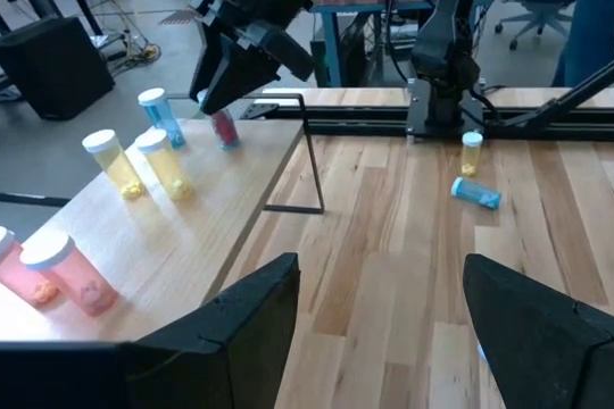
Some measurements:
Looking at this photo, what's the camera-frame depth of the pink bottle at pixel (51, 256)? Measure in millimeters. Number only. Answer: 222
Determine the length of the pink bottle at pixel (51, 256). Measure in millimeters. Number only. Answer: 65
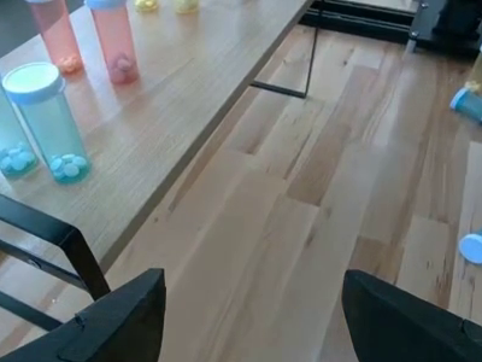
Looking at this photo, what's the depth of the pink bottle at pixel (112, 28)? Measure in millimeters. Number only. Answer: 254
